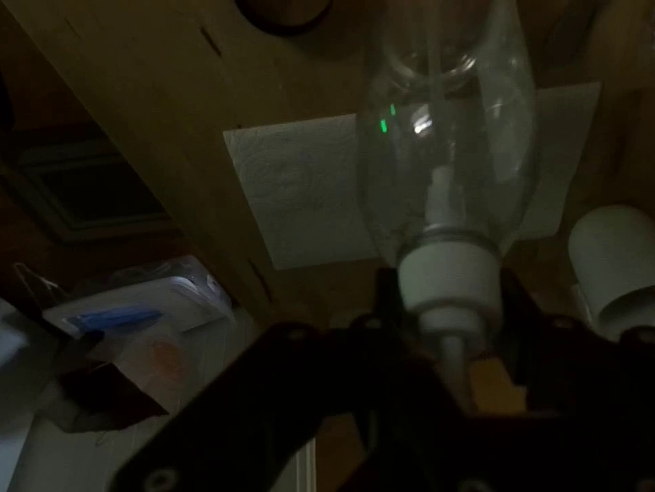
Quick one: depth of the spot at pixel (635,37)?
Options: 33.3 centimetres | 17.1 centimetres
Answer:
33.3 centimetres
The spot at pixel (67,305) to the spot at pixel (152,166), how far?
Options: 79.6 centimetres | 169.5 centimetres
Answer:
169.5 centimetres
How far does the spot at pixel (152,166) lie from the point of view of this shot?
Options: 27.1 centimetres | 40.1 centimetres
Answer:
40.1 centimetres
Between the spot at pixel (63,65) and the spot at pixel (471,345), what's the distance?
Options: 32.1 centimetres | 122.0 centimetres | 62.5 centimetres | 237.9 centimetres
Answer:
32.1 centimetres
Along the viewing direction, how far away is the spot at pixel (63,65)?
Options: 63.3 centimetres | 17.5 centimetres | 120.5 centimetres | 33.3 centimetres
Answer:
33.3 centimetres
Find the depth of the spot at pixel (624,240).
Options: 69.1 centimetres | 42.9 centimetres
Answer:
42.9 centimetres
